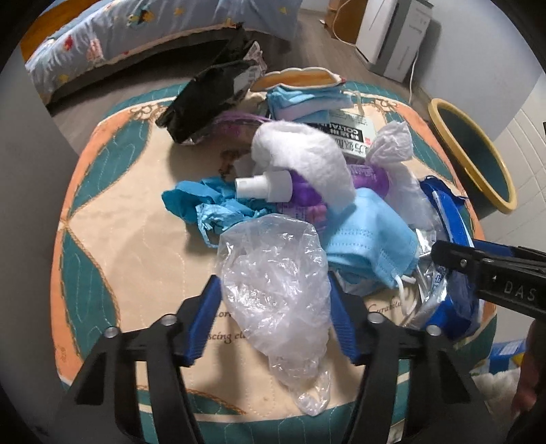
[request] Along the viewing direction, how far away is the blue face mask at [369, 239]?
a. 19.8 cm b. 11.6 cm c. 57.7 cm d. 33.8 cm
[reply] b
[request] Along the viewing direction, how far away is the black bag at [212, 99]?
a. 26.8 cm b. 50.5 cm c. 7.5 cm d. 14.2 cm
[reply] d
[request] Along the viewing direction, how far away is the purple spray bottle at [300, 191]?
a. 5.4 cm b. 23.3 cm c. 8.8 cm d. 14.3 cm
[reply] d
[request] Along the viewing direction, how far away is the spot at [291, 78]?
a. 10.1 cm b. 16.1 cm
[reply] b
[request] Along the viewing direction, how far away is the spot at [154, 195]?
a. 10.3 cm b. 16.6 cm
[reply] b
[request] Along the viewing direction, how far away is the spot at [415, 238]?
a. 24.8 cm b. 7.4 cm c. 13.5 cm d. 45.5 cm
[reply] c
